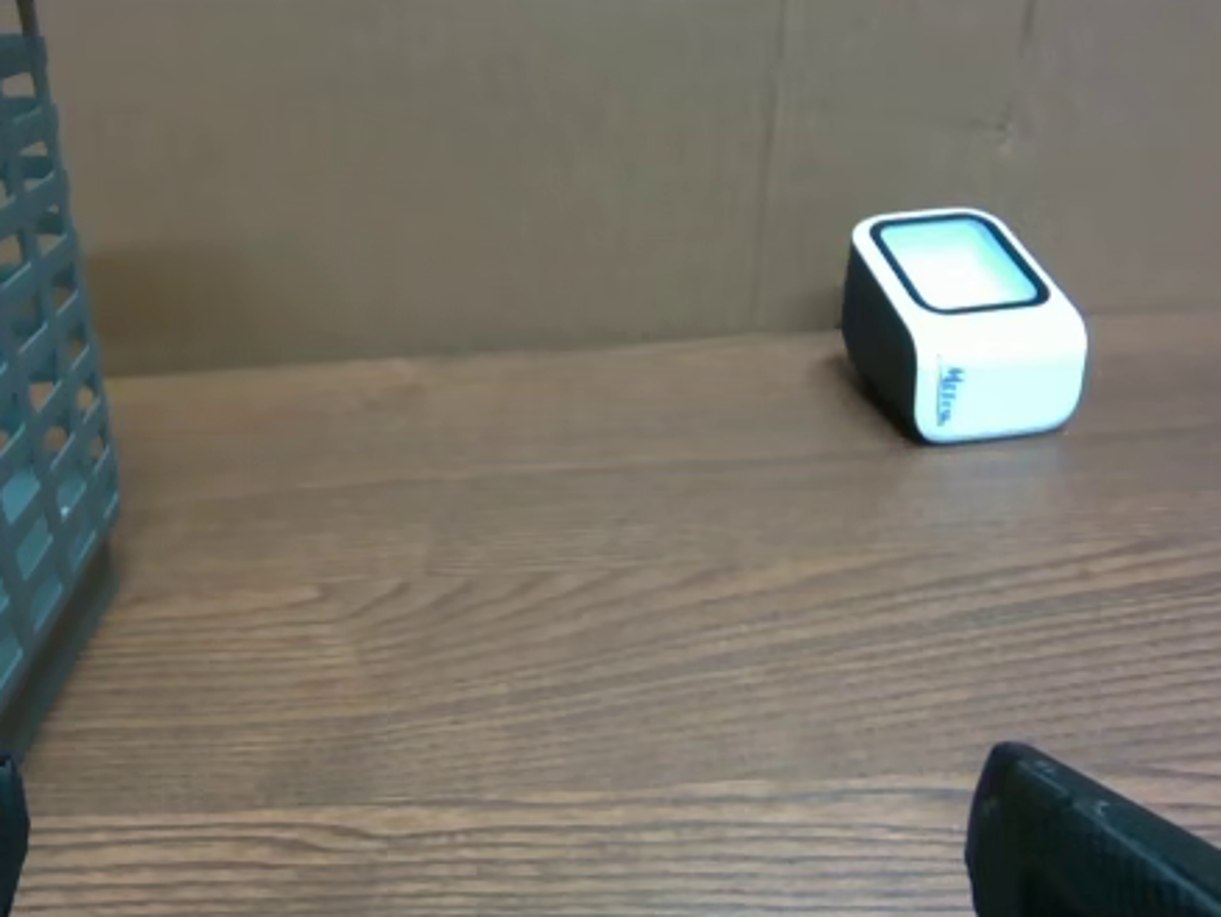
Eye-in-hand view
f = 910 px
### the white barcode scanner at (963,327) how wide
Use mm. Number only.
122

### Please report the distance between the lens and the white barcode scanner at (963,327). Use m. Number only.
0.450

